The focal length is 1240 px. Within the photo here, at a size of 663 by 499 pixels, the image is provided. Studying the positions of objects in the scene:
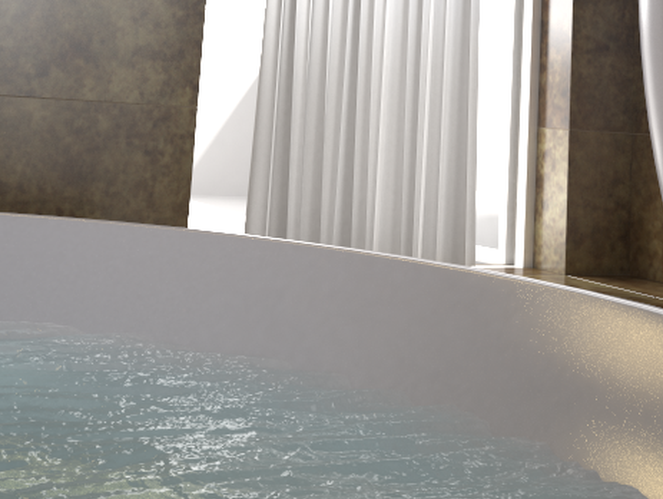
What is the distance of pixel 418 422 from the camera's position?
127 cm

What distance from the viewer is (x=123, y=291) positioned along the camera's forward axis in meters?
1.62

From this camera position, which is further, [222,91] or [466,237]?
[222,91]

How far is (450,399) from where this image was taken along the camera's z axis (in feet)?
4.40

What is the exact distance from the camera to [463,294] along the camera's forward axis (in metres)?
1.40

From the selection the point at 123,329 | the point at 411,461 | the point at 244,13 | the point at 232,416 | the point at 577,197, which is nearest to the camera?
the point at 411,461

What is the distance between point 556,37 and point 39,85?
1.37 m

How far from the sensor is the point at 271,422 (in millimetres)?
1251

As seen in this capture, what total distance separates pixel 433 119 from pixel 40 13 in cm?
95

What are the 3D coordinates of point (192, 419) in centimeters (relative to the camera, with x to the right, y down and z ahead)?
(-13, 15, 122)

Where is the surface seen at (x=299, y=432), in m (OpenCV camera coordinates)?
(-0.03, 0.15, 1.20)

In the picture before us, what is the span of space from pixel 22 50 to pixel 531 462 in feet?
5.63

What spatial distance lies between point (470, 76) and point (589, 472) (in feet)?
6.47

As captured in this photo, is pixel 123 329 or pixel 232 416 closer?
pixel 232 416

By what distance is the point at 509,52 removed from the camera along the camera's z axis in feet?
10.9

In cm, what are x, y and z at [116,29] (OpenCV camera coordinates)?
(-46, -46, 265)

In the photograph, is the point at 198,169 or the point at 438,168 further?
the point at 198,169

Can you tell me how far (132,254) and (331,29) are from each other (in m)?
1.30

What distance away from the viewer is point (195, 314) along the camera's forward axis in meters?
1.58

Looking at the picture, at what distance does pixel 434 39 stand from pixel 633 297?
2.38ft

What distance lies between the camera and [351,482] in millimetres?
1073

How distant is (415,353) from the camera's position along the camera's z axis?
1.40 meters

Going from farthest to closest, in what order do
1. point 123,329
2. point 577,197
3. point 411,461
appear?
point 577,197 > point 123,329 > point 411,461
